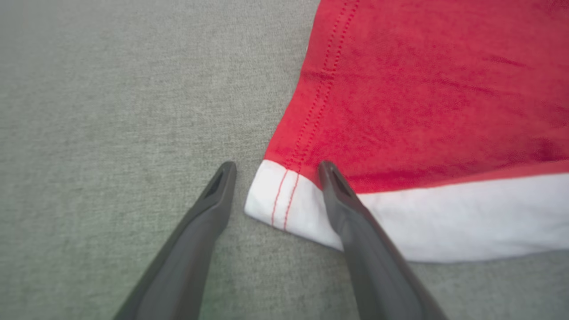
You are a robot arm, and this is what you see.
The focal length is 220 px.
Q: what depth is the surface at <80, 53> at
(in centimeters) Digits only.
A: 14.8
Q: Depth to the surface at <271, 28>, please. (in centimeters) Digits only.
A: 15.0
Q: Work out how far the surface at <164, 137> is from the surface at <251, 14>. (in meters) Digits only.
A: 0.118
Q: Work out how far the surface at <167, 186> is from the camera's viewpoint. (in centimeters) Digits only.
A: 9.5
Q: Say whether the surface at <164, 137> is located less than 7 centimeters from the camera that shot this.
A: no
